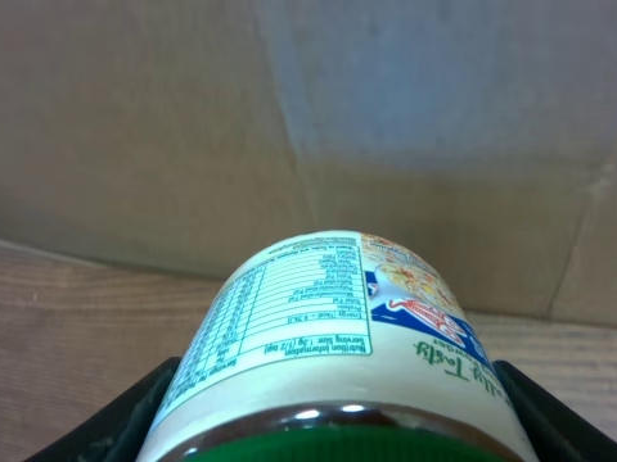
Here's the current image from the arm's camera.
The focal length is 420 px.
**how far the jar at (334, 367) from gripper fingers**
3.4 cm.

